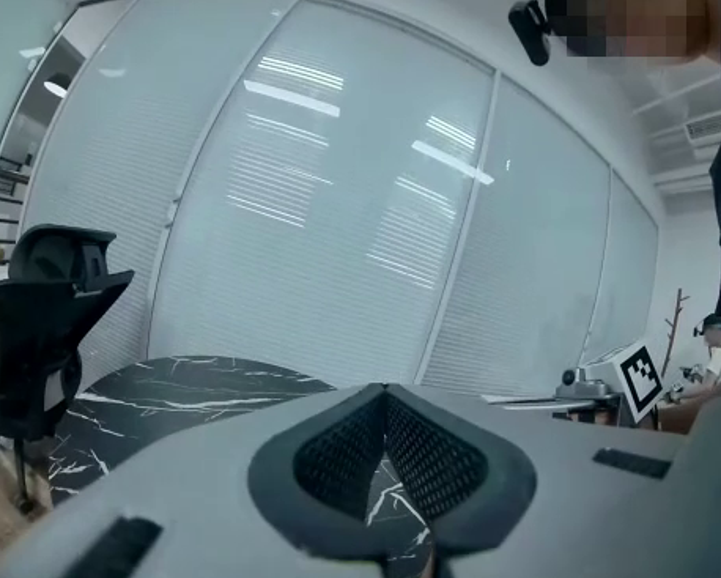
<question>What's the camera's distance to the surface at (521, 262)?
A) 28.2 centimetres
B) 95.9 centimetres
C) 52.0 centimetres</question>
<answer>B</answer>
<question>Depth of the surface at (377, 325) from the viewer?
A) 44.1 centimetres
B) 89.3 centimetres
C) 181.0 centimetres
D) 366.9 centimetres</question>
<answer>B</answer>
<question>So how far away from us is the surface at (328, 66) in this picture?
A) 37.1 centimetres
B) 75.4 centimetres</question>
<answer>B</answer>
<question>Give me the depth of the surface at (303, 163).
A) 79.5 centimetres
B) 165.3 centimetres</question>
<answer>A</answer>
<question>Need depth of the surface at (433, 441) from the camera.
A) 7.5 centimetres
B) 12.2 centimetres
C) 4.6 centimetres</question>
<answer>A</answer>
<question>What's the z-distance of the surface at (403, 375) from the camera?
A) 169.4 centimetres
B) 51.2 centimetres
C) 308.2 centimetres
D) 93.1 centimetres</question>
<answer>D</answer>
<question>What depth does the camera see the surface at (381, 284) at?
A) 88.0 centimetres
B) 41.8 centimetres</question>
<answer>A</answer>
